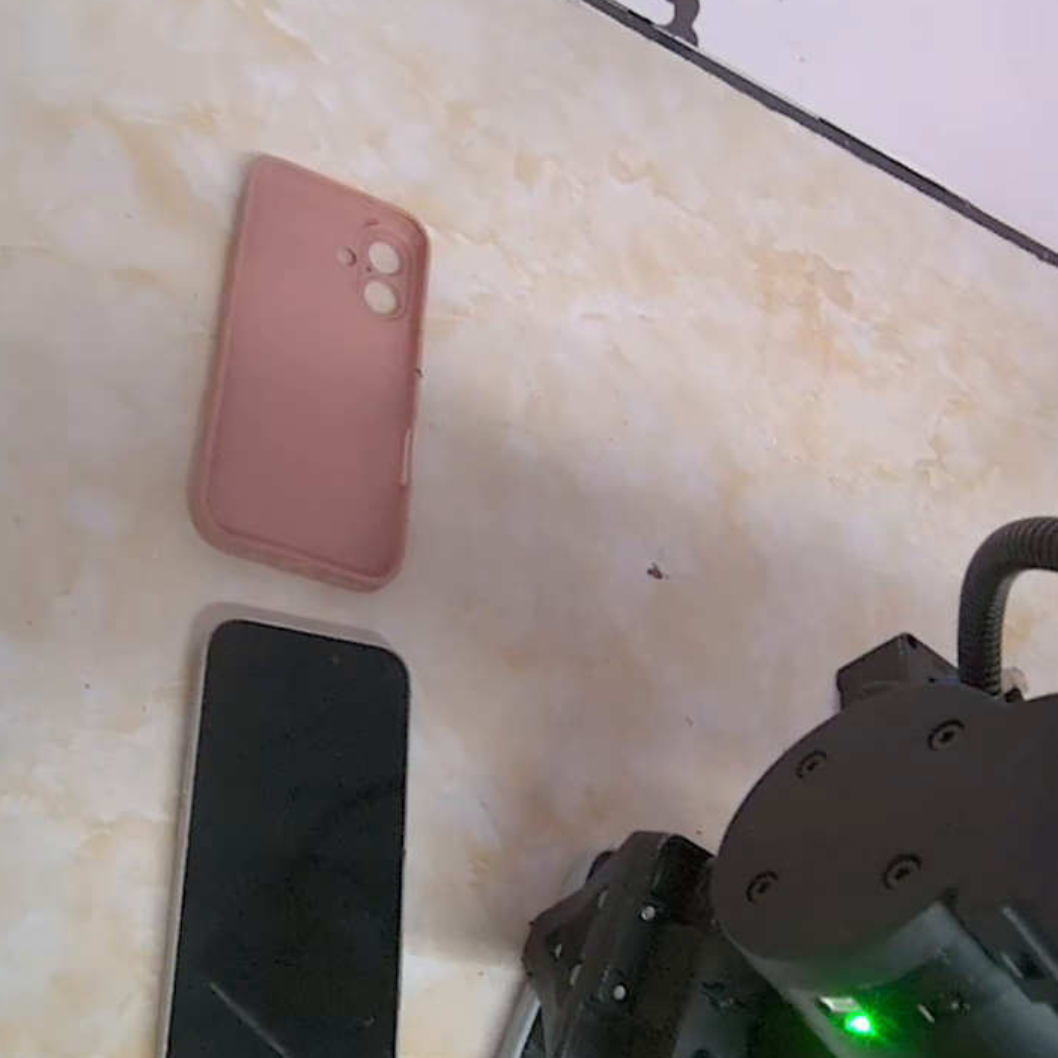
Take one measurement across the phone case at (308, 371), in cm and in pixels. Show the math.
Actual span: about 7.7 cm
Opposite edges: (215, 356), (417, 390)
Apparent span = sqrt((417 - 215)^2 + (390 - 356)^2) = 205 px
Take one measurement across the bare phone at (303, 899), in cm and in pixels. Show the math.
Actual span: about 6.8 cm
Opposite edges: (180, 889), (399, 908)
Apparent span = sqrt((399 - 180)^2 + (908 - 889)^2) = 220 px
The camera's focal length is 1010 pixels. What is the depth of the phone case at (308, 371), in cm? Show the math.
Depth = focal length * actual span / apparent span = 1010 * 7.7 / 205 = 37.9 cm
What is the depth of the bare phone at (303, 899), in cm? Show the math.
Depth = focal length * actual span / apparent span = 1010 * 6.8 / 220 = 31.2 cm
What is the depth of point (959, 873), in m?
0.14
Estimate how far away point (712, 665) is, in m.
0.42
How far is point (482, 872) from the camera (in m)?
0.34
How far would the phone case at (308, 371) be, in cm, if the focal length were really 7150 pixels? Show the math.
Depth = focal length * actual span / apparent span = 7150 * 7.7 / 205 = 268.6 cm
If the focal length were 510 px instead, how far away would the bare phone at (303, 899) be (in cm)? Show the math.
Depth = focal length * actual span / apparent span = 510 * 6.8 / 220 = 15.8 cm
